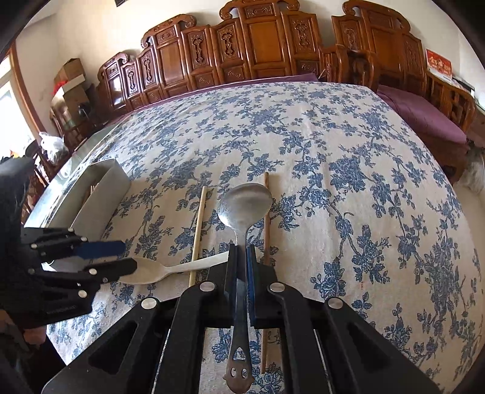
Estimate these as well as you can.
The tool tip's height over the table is 3.4 centimetres.
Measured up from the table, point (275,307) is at 7.2 centimetres.
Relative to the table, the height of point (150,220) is 0.0 centimetres.
